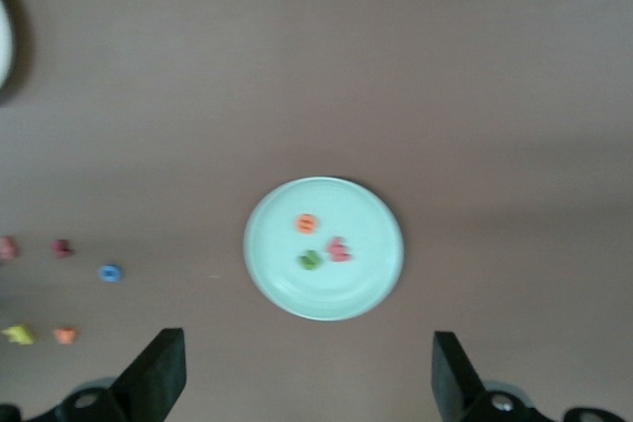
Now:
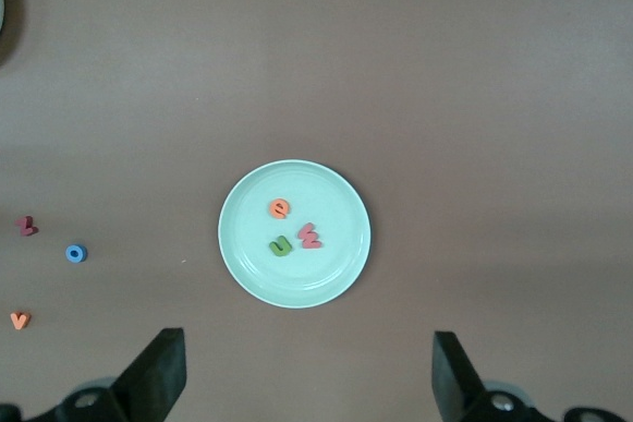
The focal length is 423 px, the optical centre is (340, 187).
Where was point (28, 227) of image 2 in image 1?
[62, 250]
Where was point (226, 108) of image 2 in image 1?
[245, 124]
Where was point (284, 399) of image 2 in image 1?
[323, 402]
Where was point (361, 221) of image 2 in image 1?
[389, 233]
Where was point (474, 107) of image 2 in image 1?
[507, 109]
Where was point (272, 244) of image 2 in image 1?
[302, 259]
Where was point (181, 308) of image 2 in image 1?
[216, 320]
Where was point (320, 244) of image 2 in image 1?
[350, 257]
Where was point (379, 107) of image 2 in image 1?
[405, 115]
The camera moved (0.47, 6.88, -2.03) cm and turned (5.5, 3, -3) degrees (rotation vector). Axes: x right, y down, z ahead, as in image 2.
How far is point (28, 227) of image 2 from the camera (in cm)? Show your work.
Match in image 1: (62, 250)
Lens distortion: small
With the camera's turn undone = (62, 250) rotated by (-5.5, -3, 3) degrees = (19, 279)
Shift in y = 279 - 227 = 52 px
Pixels from centre = 279 - 187 = 92 px
Depth = (focal length * move down - pixels from centre * move ahead) / shift = (423 * 6.88 - 92 * (-2.03)) / 52 = (2910.24 - (-186.76)) / 52 = 3097 / 52 = 59.6 cm
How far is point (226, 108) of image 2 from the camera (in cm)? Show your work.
Match in image 1: (245, 124)
Lens distortion: small
With the camera's turn undone = (245, 124) rotated by (-5.5, -3, 3) degrees = (225, 159)
Shift in y = 159 - 108 = 51 px
Pixels from centre = 159 - 187 = -28 px
Depth = (focal length * move down - pixels from centre * move ahead) / shift = (423 * 6.88 - (-28) * (-2.03)) / 51 = (2910.24 - 56.84) / 51 = 2853.4 / 51 = 55.9 cm
